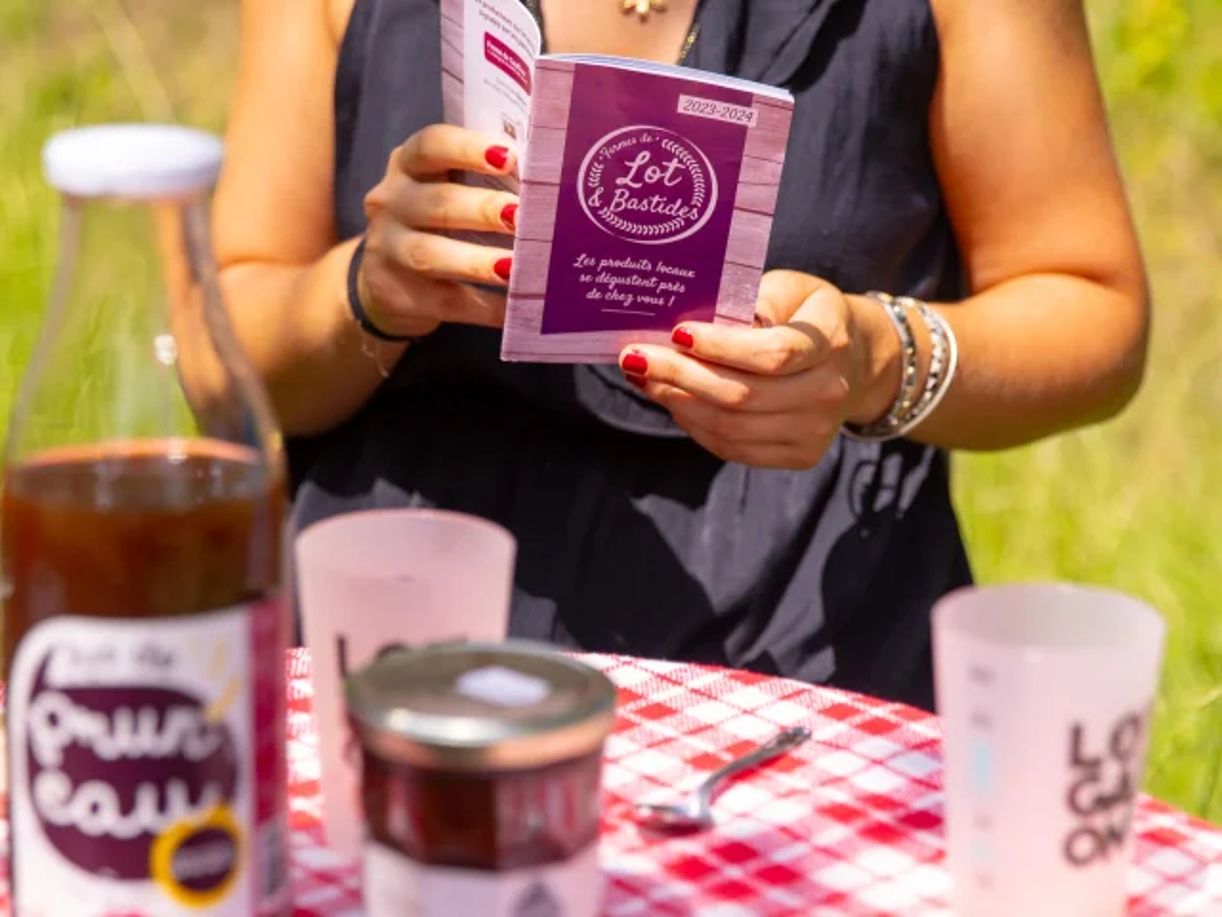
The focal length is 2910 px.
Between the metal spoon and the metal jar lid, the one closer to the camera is the metal jar lid.
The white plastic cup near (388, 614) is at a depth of 95.8cm.
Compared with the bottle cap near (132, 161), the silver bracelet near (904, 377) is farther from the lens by 56.8cm.
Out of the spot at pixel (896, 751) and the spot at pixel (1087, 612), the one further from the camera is the spot at pixel (896, 751).
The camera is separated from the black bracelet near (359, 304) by 143.0cm.
